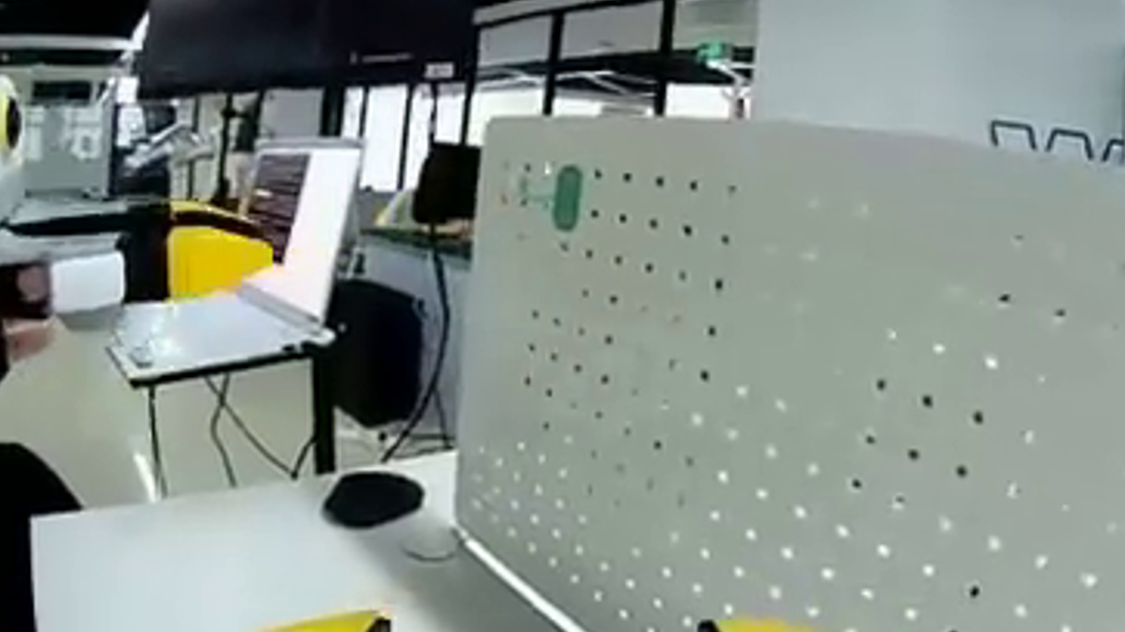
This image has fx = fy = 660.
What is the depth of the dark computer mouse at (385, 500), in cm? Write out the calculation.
Actual size ≈ 9.5 cm
Opposite edges: (326, 500), (423, 500)
Apparent size = 423 - 326 = 97 px
Distance from the camera = focal length · actual size / apparent size = 660 · 9.5 / 97 = 64.6 cm
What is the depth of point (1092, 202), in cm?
18.8
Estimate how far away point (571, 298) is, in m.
0.441
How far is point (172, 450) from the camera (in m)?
2.234
